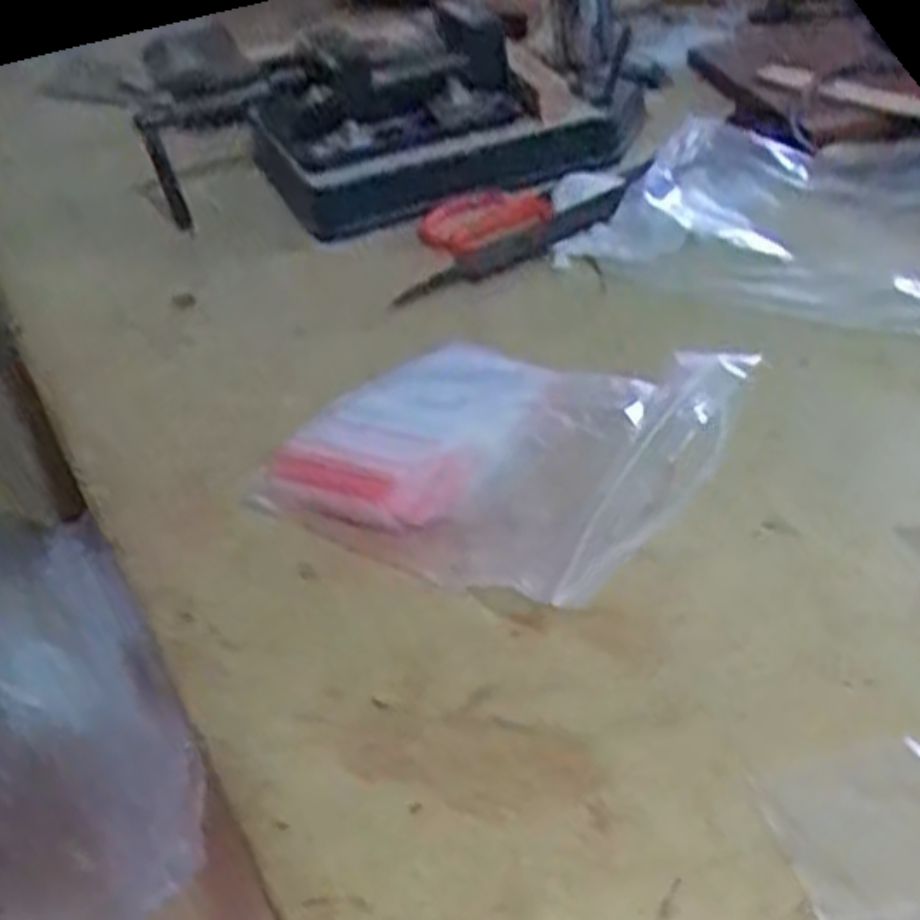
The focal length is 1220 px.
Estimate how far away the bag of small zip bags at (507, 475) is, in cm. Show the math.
Opposite edges: (273, 456), (713, 472)
Real size ≈ 18.6 cm
Apparent size = sqrt((713 - 273)^2 + (472 - 456)^2) = 440 px
Distance from the camera = focal length * real size / apparent size = 1220 * 18.6 / 440 = 51.6 cm
